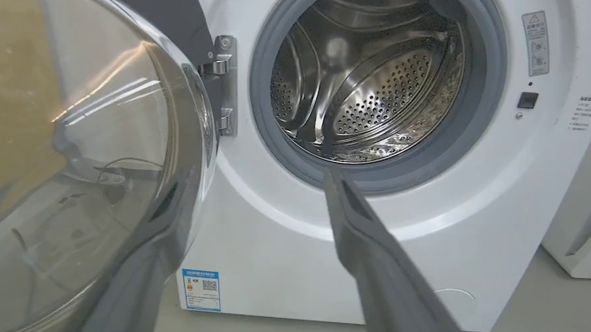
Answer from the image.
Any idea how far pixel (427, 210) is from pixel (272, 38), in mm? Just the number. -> 355
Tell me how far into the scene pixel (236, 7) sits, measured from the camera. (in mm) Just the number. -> 395
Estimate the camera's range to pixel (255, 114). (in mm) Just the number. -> 460
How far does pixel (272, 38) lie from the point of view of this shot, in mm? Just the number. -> 411
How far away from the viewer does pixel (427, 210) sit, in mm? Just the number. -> 532
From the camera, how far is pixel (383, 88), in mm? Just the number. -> 812
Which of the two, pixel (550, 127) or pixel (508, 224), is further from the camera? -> pixel (508, 224)
